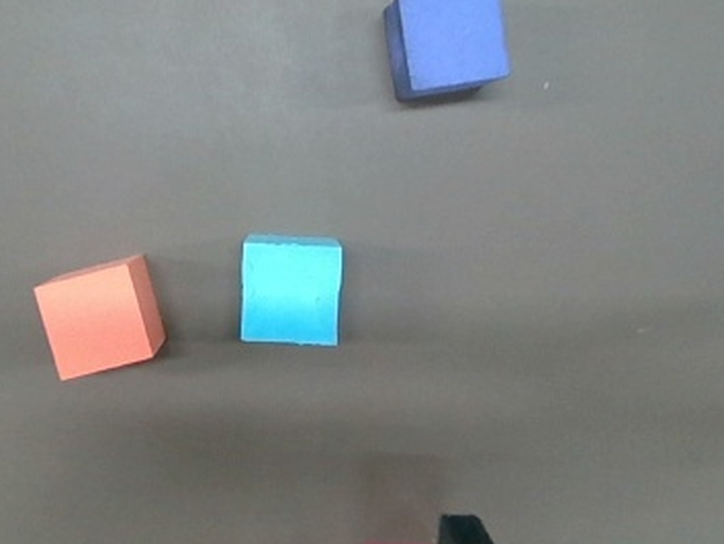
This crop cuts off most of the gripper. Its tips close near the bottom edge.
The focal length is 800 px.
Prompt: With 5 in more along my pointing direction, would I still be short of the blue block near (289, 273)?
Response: Yes.

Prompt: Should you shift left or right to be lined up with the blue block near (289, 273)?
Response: Right.

